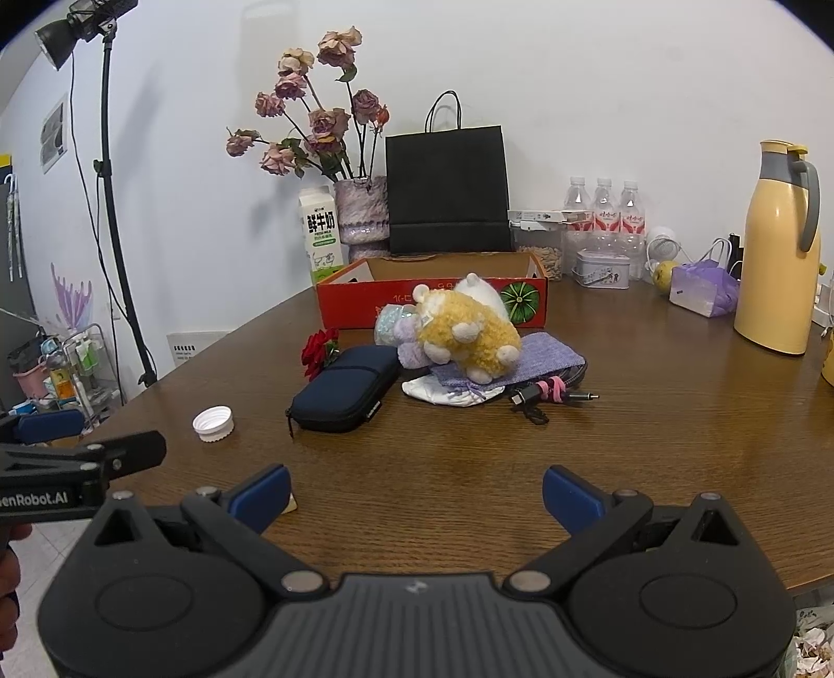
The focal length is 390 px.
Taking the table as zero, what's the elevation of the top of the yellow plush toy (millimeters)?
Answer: It reaches 102 mm.
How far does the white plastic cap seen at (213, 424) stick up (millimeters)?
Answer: It stands 18 mm high.
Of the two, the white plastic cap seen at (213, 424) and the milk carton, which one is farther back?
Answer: The milk carton is the farther one.
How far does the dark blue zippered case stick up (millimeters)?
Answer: It stands 30 mm high.
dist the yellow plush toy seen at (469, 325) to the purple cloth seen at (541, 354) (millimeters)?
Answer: It comes to 111 mm.
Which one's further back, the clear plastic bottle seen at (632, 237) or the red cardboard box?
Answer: The clear plastic bottle, it's more distant.
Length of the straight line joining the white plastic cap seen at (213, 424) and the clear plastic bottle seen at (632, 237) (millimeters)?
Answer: Estimated: 828 mm.
